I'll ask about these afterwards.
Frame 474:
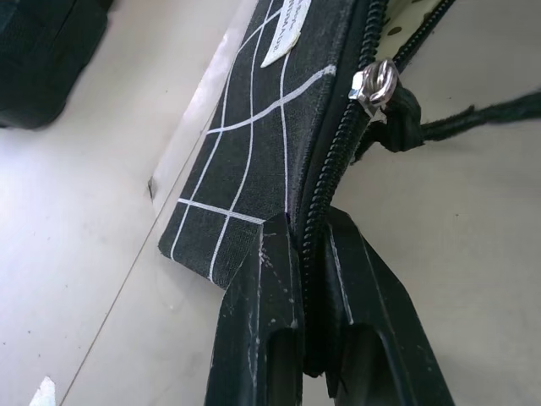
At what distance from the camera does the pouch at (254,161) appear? 12.7 cm
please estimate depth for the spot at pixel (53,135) 25.3 cm
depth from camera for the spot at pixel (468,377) 10.4 cm
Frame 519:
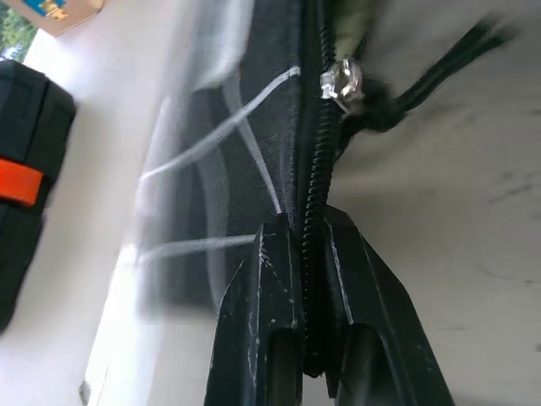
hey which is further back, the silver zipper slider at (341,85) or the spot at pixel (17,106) The spot at pixel (17,106)
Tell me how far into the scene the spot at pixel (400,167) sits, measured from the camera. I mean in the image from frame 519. 13.1 cm
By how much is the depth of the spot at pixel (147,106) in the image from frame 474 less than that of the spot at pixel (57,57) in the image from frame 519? 24.5 cm
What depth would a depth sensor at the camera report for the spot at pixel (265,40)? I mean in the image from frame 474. 15.8 cm
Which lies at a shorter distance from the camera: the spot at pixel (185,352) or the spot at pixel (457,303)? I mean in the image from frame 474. The spot at pixel (457,303)
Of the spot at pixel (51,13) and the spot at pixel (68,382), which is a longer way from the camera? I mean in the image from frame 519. The spot at pixel (51,13)
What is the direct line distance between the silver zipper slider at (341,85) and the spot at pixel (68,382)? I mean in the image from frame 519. 23.5 cm
